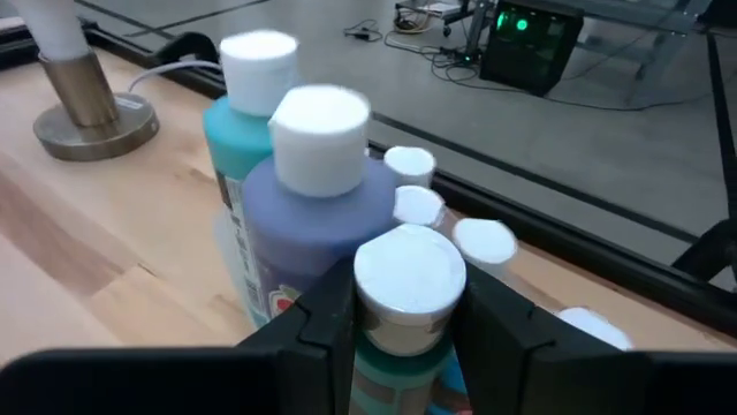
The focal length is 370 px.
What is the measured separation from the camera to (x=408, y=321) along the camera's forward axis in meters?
0.083

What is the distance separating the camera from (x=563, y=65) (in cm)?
254.5

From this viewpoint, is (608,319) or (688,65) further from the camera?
(688,65)

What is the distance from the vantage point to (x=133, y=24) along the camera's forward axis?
2.943m

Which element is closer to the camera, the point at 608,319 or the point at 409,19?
the point at 608,319

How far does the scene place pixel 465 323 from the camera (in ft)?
0.279

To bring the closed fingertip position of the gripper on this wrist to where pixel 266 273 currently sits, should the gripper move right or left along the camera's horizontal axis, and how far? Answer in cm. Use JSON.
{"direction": "left", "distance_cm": 4.3}

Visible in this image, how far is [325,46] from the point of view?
2993 mm

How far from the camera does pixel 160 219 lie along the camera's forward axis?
0.953 ft

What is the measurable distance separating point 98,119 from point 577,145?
2373 millimetres

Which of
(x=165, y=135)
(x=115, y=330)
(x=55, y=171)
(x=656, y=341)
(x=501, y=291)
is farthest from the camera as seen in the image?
(x=165, y=135)

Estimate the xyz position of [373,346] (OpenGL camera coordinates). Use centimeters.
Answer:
(0.1, -3.5, -9.6)

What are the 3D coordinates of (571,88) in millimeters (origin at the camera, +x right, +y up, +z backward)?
(1511, 900, -2759)

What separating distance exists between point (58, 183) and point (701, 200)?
250.3cm

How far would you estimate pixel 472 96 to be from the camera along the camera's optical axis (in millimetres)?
2549

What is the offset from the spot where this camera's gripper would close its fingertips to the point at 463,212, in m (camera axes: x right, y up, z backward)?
(0.071, 0.016, -0.212)

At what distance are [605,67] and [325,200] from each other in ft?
12.410

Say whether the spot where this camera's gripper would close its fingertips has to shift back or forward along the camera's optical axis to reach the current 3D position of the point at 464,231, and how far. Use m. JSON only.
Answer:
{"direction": "forward", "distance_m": 0.053}

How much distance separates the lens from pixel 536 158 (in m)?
2.040

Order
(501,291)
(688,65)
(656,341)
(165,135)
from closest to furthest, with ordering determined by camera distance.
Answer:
(501,291) < (656,341) < (165,135) < (688,65)

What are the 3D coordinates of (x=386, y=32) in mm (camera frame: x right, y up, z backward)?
(160, 1588, -3355)

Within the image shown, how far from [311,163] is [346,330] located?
46mm

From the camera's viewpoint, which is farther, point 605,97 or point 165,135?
point 605,97

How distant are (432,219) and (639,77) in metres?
3.460

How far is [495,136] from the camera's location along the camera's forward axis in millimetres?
2175

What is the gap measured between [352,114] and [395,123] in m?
2.155

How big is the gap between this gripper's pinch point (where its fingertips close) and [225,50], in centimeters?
9.4
